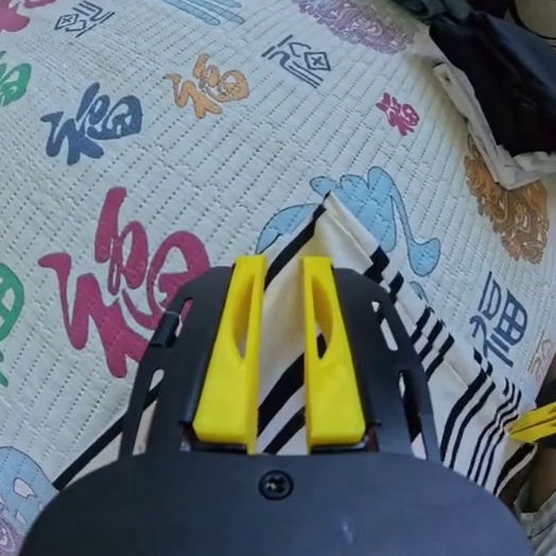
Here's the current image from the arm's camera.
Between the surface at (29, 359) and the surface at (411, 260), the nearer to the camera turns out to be the surface at (29, 359).
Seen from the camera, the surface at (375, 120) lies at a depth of ten inches.
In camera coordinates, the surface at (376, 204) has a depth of nine inches.
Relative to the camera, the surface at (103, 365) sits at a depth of seven inches.
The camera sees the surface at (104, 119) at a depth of eight inches.
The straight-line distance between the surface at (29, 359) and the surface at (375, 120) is fourteen inches.
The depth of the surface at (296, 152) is nine inches.
